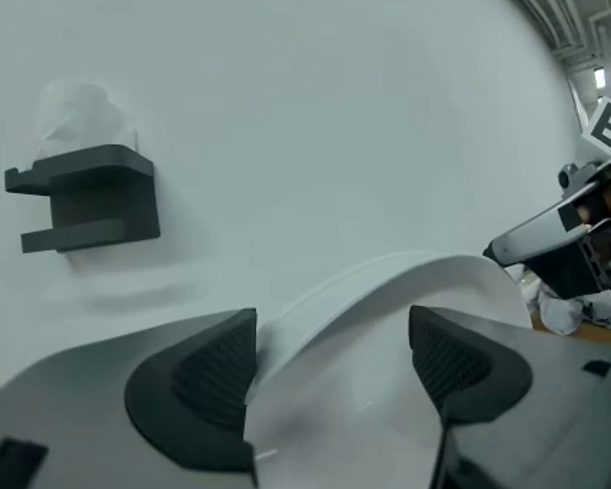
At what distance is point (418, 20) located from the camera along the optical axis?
0.321m

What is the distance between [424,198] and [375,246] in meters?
0.146

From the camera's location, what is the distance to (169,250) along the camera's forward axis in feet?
0.872

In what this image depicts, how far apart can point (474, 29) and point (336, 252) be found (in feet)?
3.076

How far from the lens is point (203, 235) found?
276 mm

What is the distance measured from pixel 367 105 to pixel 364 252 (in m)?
0.257

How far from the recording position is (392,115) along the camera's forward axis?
330mm

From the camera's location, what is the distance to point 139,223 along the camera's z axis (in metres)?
0.245

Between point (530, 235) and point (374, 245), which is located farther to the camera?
point (374, 245)

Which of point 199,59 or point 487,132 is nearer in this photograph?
point 199,59

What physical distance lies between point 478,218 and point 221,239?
56.1 centimetres

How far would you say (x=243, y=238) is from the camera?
11.44 inches

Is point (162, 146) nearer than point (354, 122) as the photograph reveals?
Yes

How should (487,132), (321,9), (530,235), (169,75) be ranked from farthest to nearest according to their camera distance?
(487,132)
(321,9)
(169,75)
(530,235)

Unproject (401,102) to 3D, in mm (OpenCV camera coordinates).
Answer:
(181, -273, 332)

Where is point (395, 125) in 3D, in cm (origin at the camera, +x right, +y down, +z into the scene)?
(16.3, -21.8, 33.3)

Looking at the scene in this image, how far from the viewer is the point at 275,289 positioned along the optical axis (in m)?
0.312

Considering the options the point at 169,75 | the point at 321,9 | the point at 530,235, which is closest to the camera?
the point at 530,235

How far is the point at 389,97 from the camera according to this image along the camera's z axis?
12.73 inches

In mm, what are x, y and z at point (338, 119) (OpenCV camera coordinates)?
(49, -199, 303)

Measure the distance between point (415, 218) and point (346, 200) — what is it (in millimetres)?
150

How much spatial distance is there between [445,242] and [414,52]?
444 mm

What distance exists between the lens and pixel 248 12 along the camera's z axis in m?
0.232
